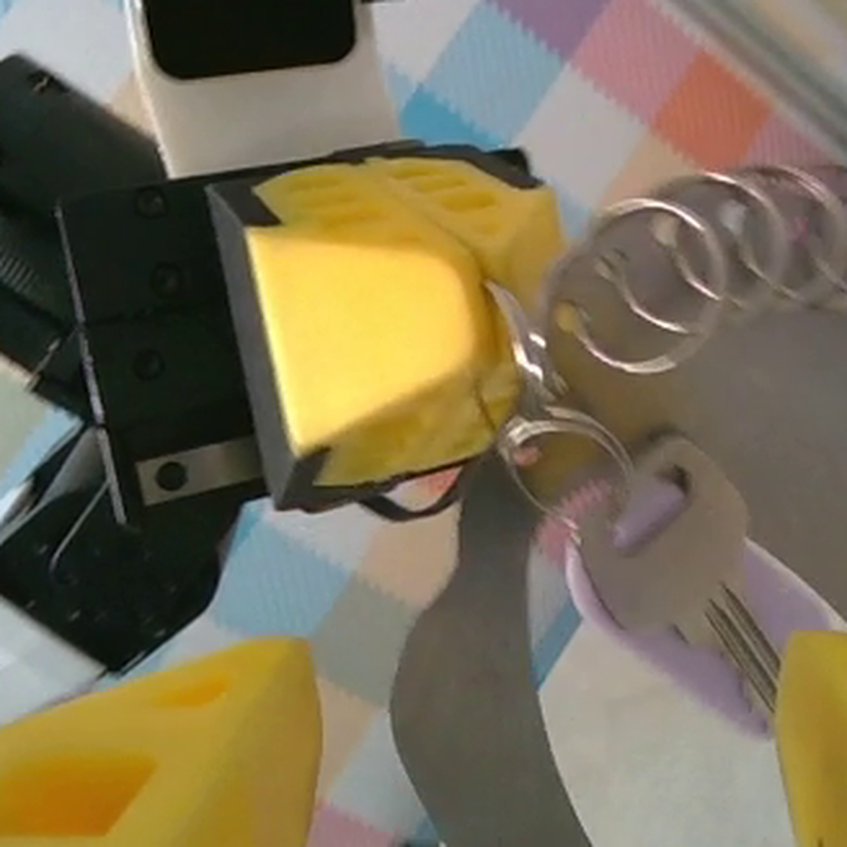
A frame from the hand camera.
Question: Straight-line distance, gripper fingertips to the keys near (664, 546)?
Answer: 1.6in

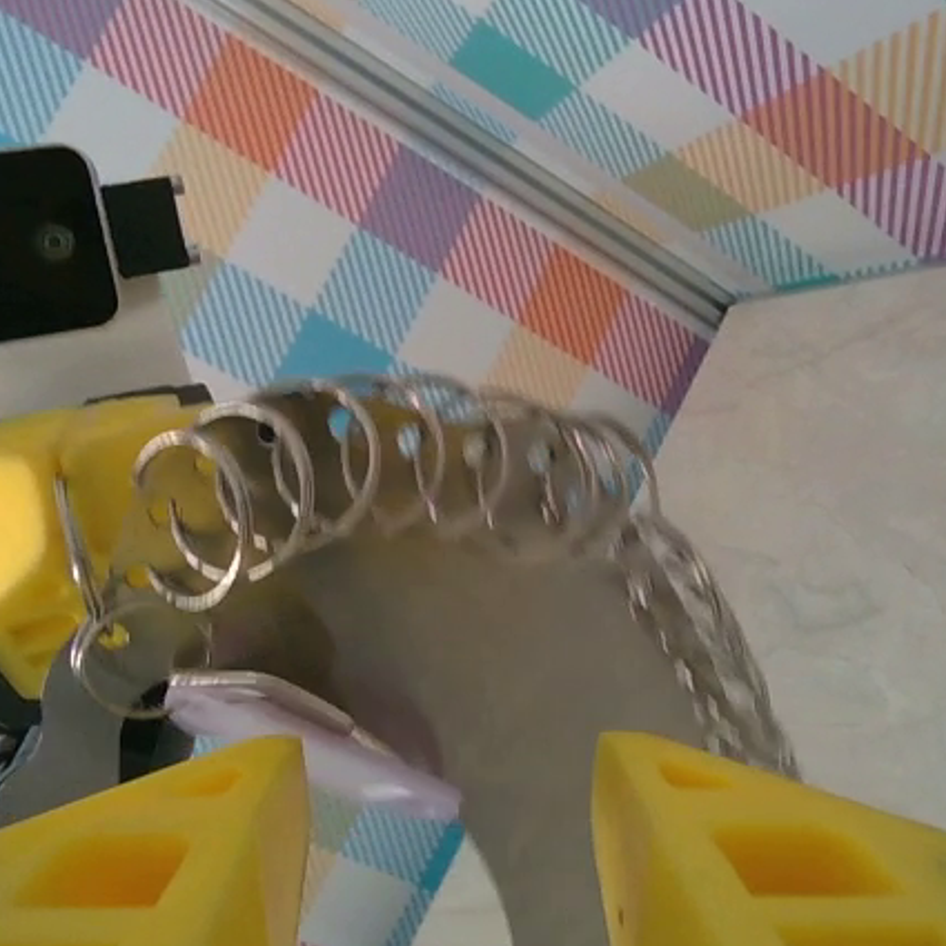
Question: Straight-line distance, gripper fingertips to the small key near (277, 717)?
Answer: 1.4in

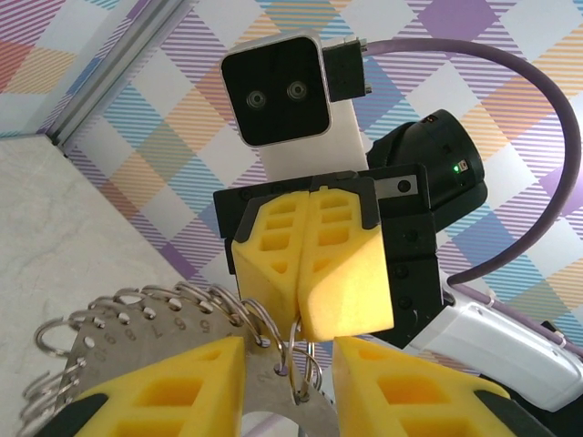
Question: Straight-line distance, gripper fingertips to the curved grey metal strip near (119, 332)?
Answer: 2.2in

